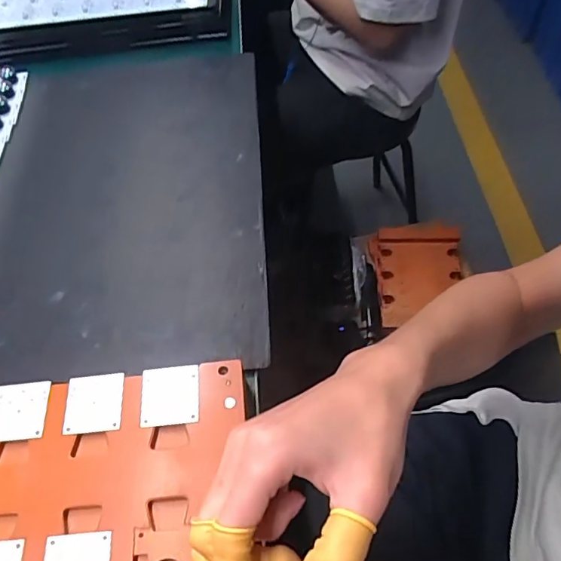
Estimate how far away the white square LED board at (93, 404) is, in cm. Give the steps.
Edge pixels: (92, 376), (92, 433)
Real size ~ 4.5 cm
Apparent size = 433 - 376 = 57 px
Focal length ~ 490 px
Depth = focal length * real size / apparent size = 490 * 4.5 / 57 = 38.7 cm
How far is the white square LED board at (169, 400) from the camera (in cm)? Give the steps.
Edge pixels: (169, 367), (169, 426)
Real size ~ 4.5 cm
Apparent size = 426 - 367 = 59 px
Depth = focal length * real size / apparent size = 490 * 4.5 / 59 = 37.4 cm
